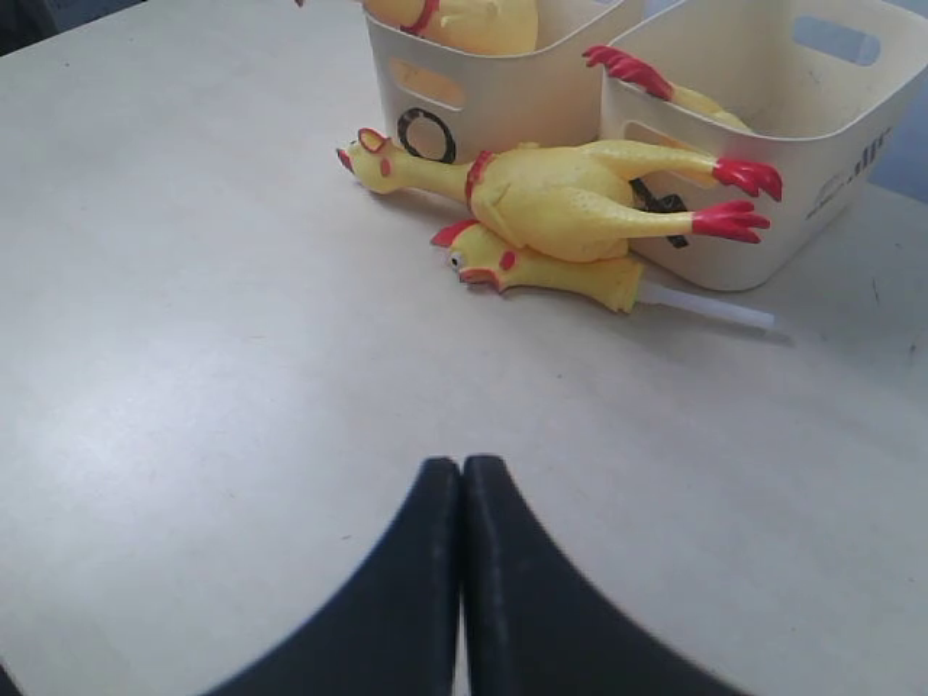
Query: Is the rubber chicken at <624, 65> positioned to the left or right of the gripper in this frame? Reply in plain English.
Result: Right, no doubt.
Query: Suppose you drive the end effector forward by 20 inches. Would you still come up short of the rubber chicken at <624, 65>?
Result: no
Query: Does the robot need to move its hand up or down, as its camera sees things, to point at the rubber chicken at <624, 65>? Reply in plain English.
Result: I'd say up.
